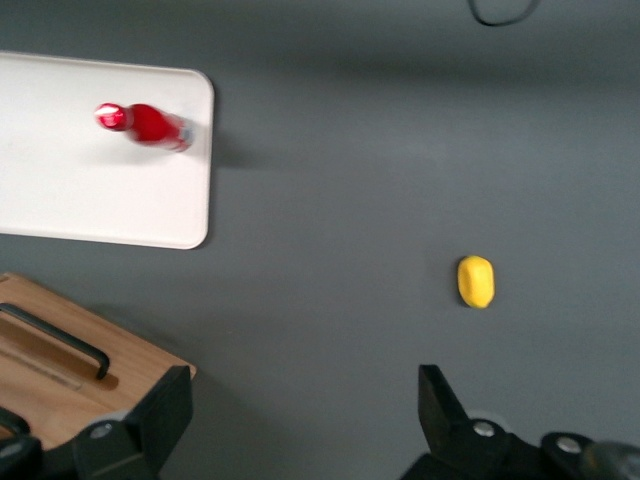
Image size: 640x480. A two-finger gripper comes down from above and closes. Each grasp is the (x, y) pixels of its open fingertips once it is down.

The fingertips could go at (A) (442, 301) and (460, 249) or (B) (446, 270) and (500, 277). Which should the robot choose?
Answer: B

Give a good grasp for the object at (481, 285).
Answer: [[466, 306], [481, 253]]

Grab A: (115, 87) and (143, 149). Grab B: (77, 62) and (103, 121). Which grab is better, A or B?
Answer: A

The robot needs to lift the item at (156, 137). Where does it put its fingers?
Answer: [[129, 145], [139, 100]]

